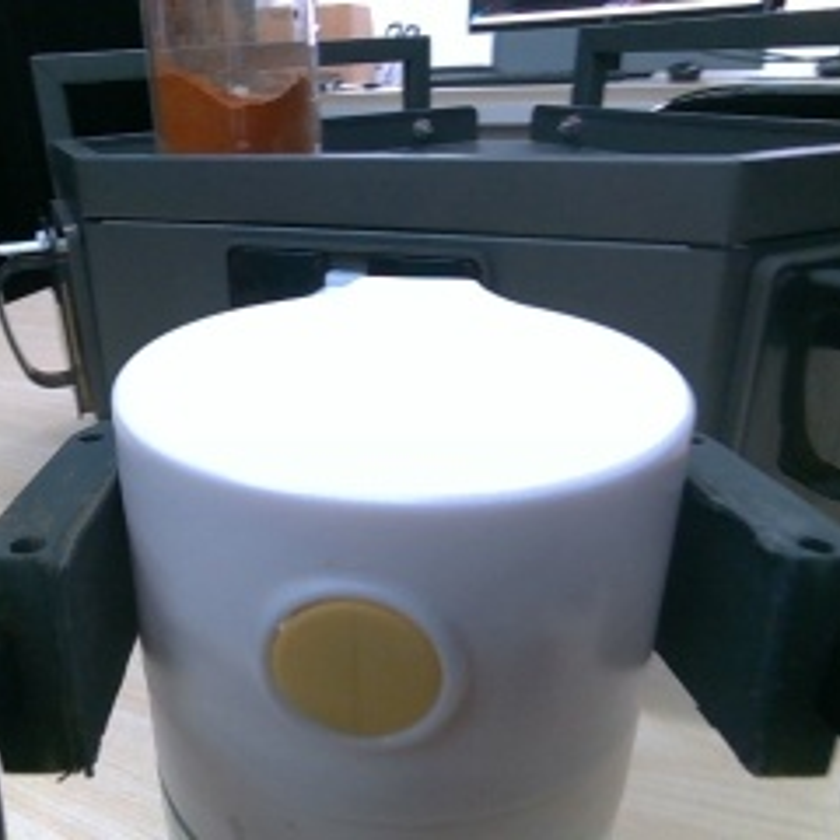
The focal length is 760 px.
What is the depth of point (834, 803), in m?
0.190
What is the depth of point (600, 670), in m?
0.075
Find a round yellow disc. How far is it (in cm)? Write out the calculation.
Pixel: (355, 670)
Edge pixels: (278, 627), (431, 704)
Span in pixels = √((431 - 278)² + (704 - 627)²) = 171 px
True span ≈ 1.5 cm
Depth = focal length · true span / span in pixels = 760 · 1.5 / 171 = 6.7 cm
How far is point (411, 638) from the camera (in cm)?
6.6
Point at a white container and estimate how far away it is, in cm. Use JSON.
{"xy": [397, 579], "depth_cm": 6.4}
